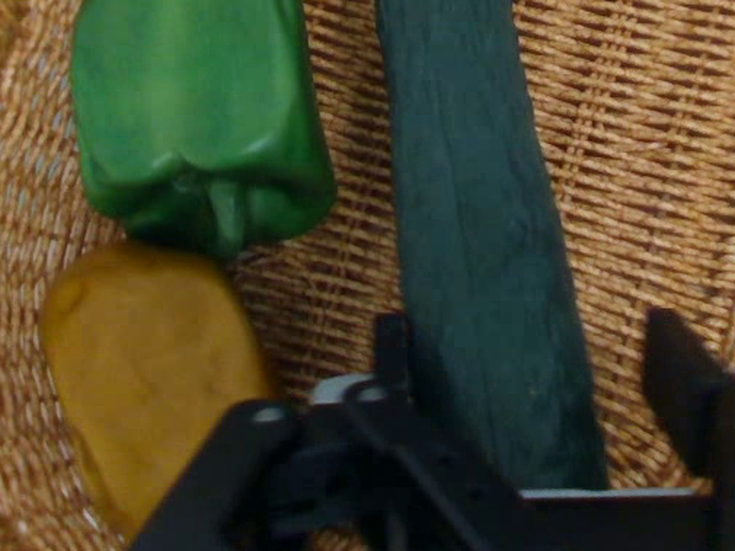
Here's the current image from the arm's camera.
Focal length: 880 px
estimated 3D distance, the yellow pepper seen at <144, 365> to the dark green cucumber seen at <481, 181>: 9.6 cm.
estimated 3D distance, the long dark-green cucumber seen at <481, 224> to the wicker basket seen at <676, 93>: 11.8 cm.
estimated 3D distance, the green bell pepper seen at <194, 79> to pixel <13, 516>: 11.6 cm.
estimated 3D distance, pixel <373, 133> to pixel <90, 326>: 10.4 cm.
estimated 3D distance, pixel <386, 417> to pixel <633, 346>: 13.5 cm.
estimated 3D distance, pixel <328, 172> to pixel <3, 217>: 9.1 cm.
